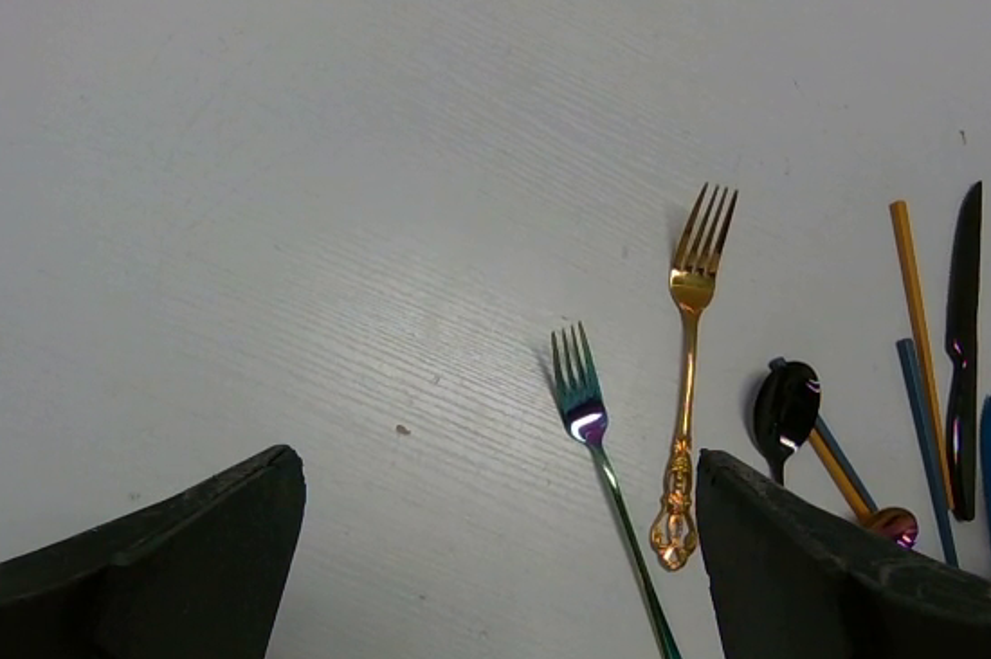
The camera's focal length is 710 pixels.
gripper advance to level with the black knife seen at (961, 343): 0.211 meters.
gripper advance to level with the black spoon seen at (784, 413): 0.143 meters.
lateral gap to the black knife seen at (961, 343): Right: 0.272 meters.
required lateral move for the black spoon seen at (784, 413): Right.
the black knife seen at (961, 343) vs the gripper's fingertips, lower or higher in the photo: Higher.
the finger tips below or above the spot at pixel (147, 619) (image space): Above.
